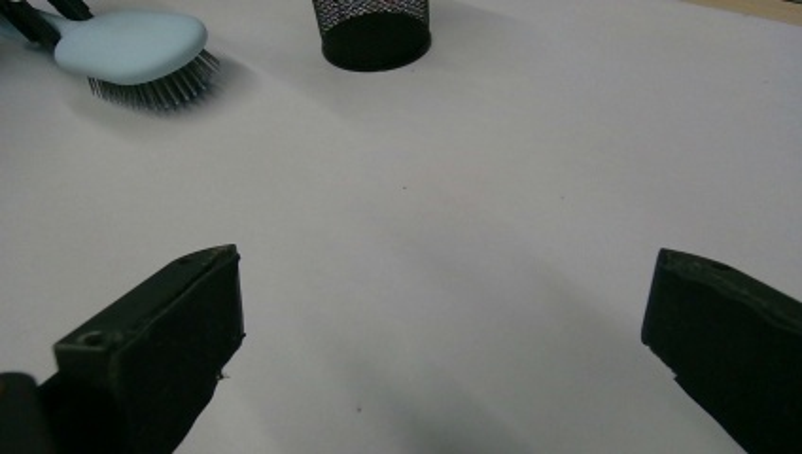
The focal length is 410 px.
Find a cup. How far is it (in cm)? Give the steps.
Position in the image: (371, 33)
Opposite edges: (320, 35), (430, 35)
Size in pixels = 430 - 320 = 110 px
Physical size ≈ 7.9 cm
Distance = focal length · physical size / size in pixels = 410 · 7.9 / 110 = 29.4 cm
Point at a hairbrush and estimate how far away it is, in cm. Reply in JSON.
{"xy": [133, 48], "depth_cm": 26.2}
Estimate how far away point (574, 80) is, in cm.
26.0
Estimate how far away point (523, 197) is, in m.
0.201
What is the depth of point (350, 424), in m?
0.143
